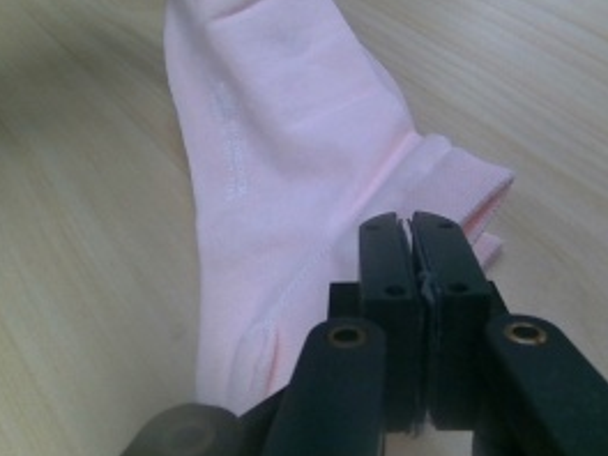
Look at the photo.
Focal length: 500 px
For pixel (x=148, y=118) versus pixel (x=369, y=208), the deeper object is pixel (x=148, y=118).
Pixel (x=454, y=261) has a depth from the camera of 3.3 inches.
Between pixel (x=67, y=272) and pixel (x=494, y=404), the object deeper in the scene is pixel (x=67, y=272).
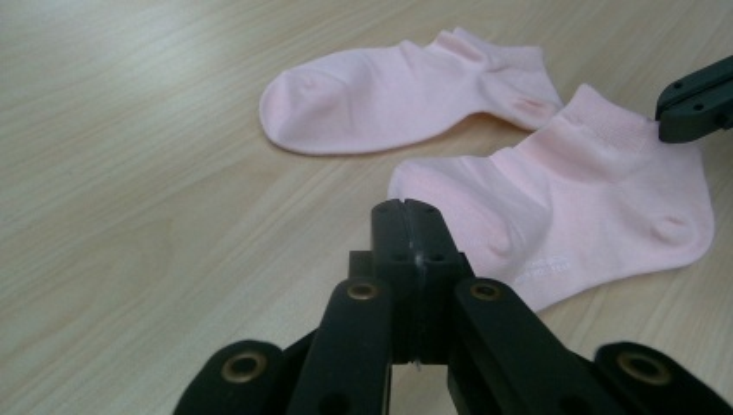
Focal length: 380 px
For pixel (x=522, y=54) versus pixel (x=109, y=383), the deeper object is pixel (x=522, y=54).
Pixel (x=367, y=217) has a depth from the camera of 7.3 inches.
